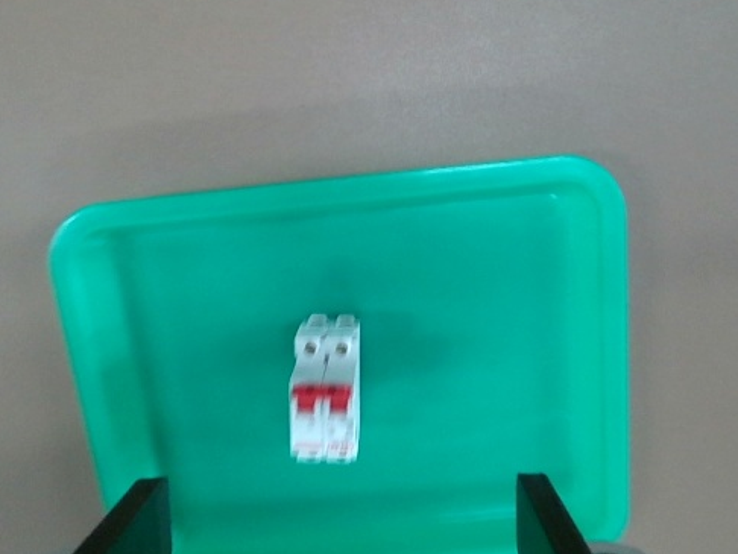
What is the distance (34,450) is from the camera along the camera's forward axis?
0.40 m

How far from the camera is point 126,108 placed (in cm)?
35.1

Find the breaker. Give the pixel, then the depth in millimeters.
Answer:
(324, 389), 317 millimeters

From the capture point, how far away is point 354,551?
39.3 cm

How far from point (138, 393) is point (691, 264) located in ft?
1.20

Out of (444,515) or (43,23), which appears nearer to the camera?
(43,23)

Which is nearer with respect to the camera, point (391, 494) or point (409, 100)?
point (409, 100)

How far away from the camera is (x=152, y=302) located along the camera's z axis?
0.38 metres

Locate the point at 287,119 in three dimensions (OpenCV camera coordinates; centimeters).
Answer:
(-4.8, -9.4, 34.9)

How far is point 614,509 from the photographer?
372mm

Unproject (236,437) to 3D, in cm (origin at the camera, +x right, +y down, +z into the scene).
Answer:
(-8.9, 10.8, 39.8)

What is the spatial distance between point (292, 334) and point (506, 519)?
0.19 metres

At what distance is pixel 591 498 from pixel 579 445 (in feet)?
0.12

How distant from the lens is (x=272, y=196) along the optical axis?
0.34 metres

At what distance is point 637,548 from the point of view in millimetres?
409

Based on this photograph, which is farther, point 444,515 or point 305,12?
point 444,515

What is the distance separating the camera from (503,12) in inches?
13.09

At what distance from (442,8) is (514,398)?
24.6 cm
